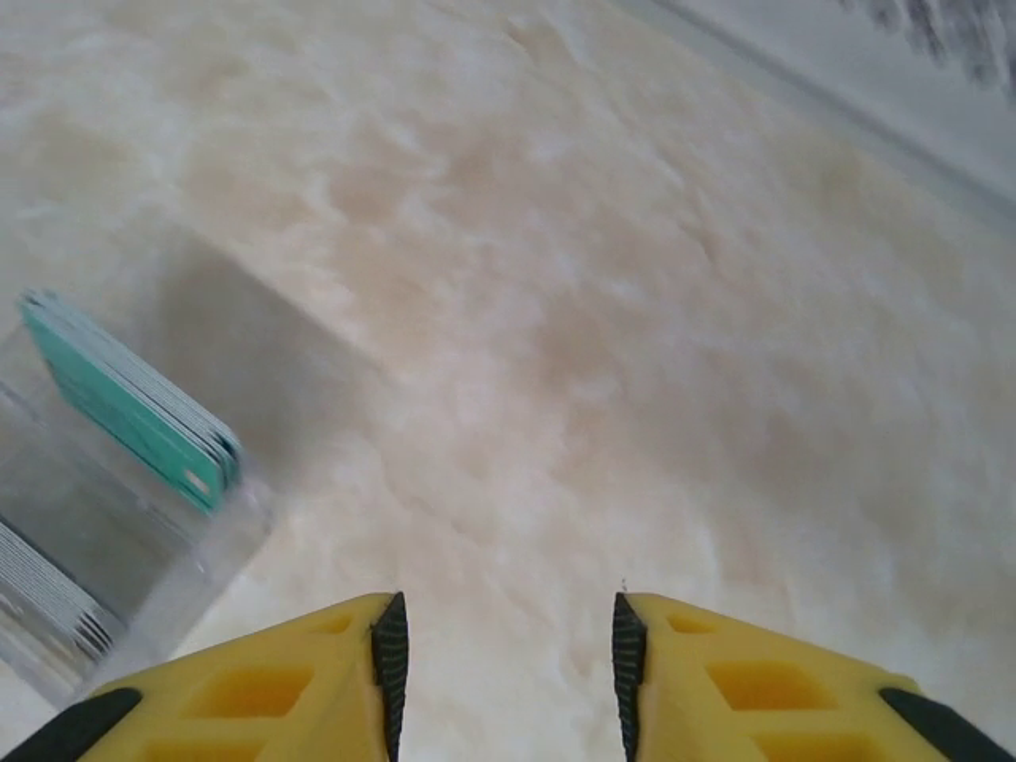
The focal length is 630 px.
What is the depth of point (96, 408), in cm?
23.0
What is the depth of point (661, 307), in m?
0.32
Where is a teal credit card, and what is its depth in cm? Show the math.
Pixel: (103, 380)
Edge pixels: (23, 317), (233, 483)
Size in the image = √((233 − 23)² + (483 − 317)²) = 268 px
Physical size ≈ 9.4 cm
Distance from the camera = focal length × physical size / size in the image = 630 × 9.4 / 268 = 22.1 cm
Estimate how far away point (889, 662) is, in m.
0.28
